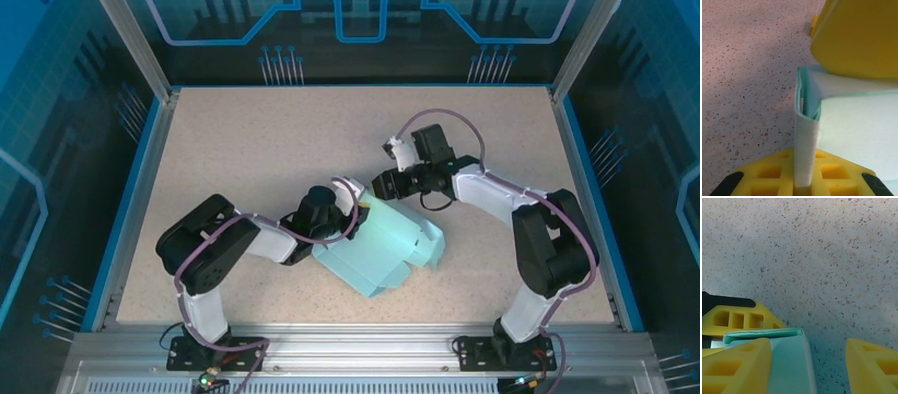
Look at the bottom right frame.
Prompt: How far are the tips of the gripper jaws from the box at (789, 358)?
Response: 1.1cm

